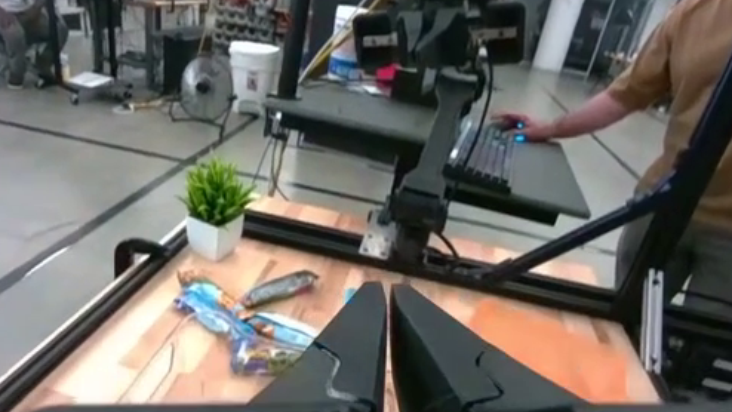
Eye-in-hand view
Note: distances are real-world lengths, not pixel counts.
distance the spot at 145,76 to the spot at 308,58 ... 2.9 m
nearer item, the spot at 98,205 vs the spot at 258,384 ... The spot at 258,384
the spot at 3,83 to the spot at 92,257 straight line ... 2.5 m
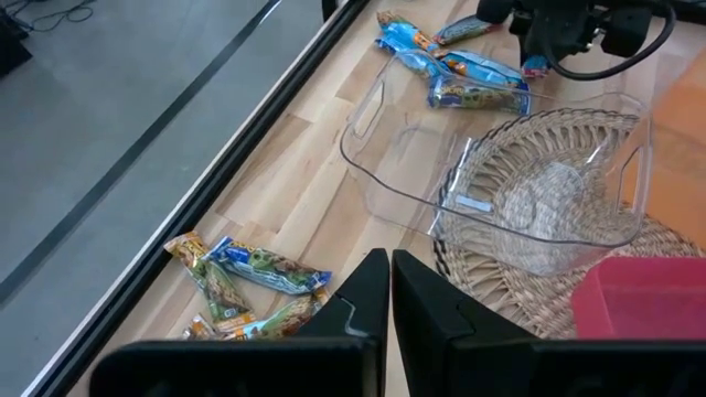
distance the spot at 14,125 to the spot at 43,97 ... 0.2 m
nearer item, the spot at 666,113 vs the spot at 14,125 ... The spot at 666,113
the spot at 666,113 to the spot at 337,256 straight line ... 0.4 m
